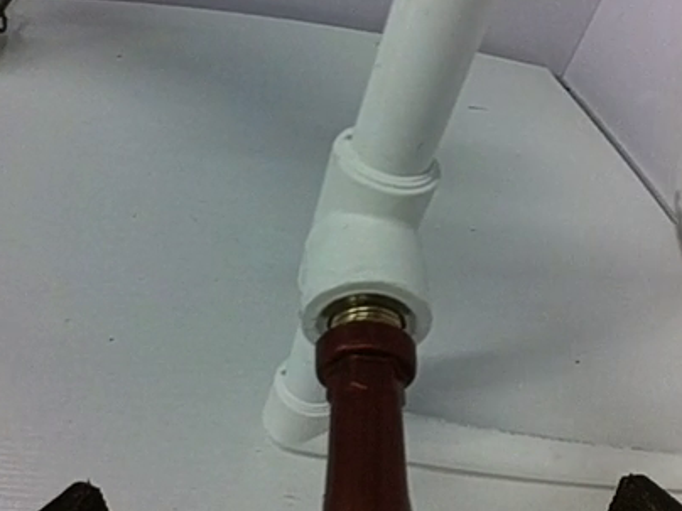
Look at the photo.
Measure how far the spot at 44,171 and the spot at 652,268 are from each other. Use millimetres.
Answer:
520 mm.
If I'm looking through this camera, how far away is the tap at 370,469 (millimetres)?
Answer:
126 mm.
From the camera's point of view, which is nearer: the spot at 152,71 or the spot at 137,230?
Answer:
The spot at 137,230.
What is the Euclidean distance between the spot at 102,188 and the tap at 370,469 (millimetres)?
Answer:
323 mm.
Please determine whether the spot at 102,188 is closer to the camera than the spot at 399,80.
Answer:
No.
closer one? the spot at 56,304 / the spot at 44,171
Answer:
The spot at 56,304.
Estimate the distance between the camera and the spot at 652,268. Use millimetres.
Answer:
491 mm.
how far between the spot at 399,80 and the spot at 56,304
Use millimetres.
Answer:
252 mm.
